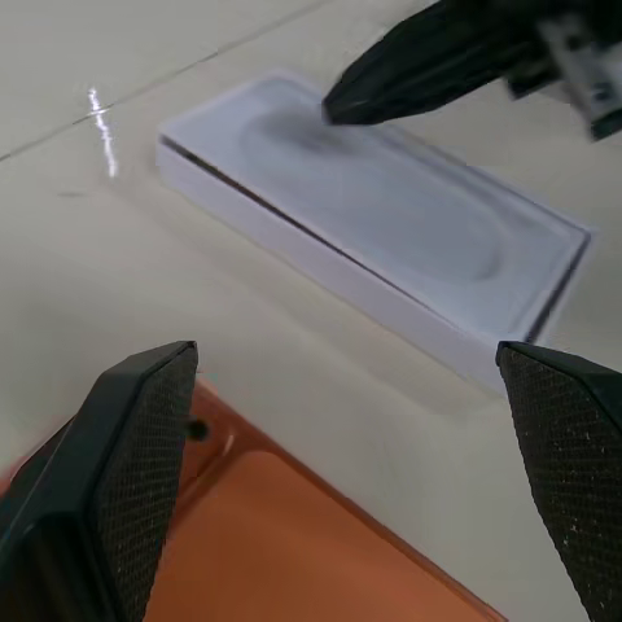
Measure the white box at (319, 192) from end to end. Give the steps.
Real size: about 17.0 cm
Endpoints: (180, 118), (555, 318)
Size in pixels = sqrt((555 - 180)^2 + (318 - 118)^2) = 425 px
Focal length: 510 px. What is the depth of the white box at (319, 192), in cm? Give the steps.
Depth = focal length * real size / size in pixels = 510 * 17.0 / 425 = 20.4 cm
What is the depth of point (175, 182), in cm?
21.7
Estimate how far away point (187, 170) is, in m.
0.211
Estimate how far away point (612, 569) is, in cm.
6.5
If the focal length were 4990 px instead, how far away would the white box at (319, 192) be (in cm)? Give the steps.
Depth = focal length * real size / size in pixels = 4990 * 17.0 / 425 = 199.6 cm
